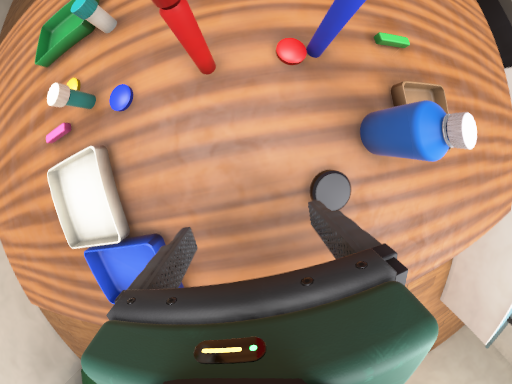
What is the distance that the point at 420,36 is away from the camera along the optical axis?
18.3 cm

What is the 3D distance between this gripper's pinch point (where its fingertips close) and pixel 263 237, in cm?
7.0

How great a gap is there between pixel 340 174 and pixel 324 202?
37 mm

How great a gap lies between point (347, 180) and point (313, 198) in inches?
1.82

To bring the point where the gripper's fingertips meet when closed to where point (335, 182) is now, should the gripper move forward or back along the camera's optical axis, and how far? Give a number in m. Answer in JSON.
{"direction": "forward", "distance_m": 0.035}

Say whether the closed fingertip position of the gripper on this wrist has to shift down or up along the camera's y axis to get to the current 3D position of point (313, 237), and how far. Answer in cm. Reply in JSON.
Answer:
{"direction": "down", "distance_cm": 2.7}

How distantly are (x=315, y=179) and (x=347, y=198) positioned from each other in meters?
0.05

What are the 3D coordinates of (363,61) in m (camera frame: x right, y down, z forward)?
(0.141, -0.171, 0.199)

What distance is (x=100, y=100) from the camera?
0.20 m

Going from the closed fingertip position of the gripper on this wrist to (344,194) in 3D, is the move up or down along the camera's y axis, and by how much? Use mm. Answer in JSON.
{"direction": "up", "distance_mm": 29}

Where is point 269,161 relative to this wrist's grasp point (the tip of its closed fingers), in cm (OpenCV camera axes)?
(2.0, -6.7, 4.4)

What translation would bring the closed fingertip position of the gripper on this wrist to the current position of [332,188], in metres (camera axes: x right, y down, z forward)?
(0.092, -0.036, 0.037)

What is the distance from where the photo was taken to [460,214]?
25.3 cm

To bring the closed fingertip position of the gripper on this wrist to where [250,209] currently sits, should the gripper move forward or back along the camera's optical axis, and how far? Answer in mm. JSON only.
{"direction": "forward", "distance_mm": 55}

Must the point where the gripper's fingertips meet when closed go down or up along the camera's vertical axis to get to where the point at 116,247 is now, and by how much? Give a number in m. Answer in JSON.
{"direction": "down", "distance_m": 0.040}

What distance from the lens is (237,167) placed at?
0.746 ft

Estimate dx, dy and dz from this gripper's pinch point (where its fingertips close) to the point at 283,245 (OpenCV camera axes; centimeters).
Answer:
(4.0, 3.6, 6.7)

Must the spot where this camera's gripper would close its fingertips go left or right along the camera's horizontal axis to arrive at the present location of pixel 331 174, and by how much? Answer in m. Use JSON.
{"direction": "right", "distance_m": 0.090}

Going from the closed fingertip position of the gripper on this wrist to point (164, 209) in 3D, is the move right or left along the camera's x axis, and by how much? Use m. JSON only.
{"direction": "left", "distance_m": 0.111}

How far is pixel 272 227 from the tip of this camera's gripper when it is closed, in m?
0.07
